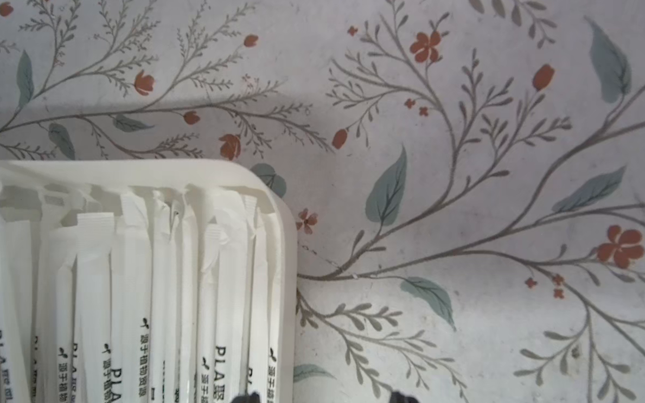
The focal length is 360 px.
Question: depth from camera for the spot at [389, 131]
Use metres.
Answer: The depth is 0.160 metres.

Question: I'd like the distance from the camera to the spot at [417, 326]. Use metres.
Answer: About 0.155 metres from the camera.

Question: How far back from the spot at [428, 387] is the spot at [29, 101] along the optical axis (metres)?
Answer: About 0.045 metres further away.

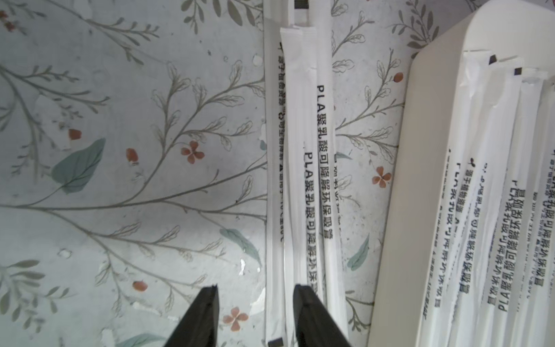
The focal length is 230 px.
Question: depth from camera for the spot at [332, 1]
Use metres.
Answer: The depth is 0.136 metres.

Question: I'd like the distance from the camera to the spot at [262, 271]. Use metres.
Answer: About 0.142 metres from the camera.

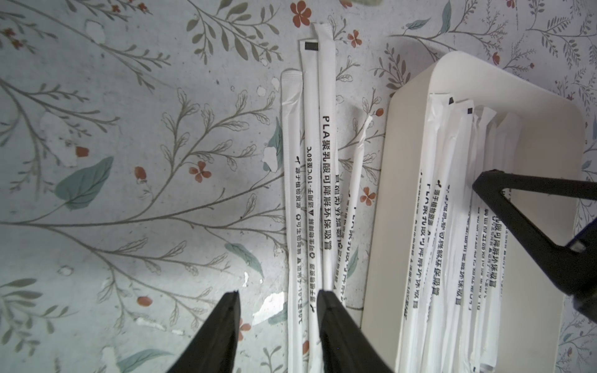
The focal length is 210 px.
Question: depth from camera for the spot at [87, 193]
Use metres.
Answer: The depth is 0.113 metres.

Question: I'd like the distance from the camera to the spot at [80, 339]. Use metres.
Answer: About 0.115 metres from the camera.

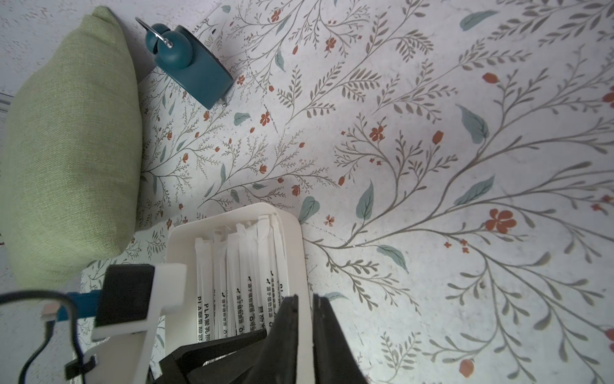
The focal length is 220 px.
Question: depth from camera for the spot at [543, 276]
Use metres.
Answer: The depth is 0.132 metres.

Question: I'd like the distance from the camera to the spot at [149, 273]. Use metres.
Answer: About 0.143 metres from the camera.

